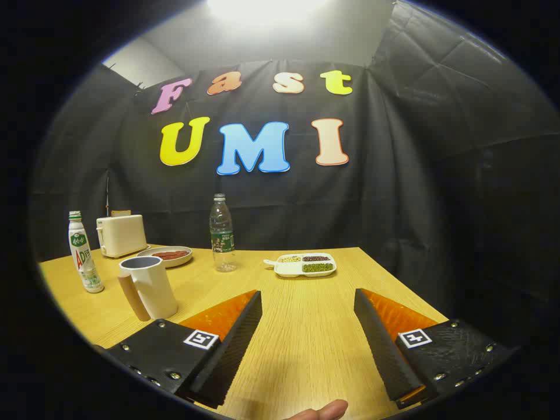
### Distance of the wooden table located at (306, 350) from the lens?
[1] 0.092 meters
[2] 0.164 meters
[2] 0.164 meters

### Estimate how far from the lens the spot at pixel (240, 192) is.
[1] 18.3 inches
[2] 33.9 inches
[2] 33.9 inches

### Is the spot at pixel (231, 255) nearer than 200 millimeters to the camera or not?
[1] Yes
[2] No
[2] No

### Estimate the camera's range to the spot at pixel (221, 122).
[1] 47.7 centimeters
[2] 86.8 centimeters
[2] 86.8 centimeters

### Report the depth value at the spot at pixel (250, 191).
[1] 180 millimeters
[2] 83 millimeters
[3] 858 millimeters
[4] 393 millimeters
[3] 858 millimeters

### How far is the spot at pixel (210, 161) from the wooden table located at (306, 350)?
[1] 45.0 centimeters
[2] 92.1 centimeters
[2] 92.1 centimeters

